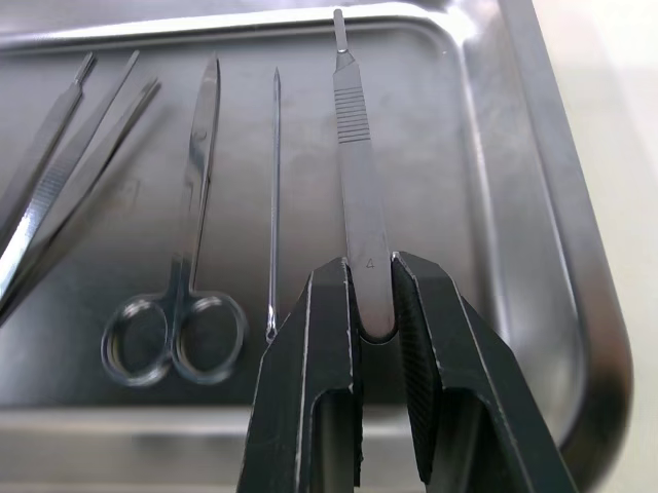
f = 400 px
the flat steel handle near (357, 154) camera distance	0.120 m
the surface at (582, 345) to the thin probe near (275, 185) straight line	0.098 m
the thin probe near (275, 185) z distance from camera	0.135 m
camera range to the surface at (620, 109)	0.138 m
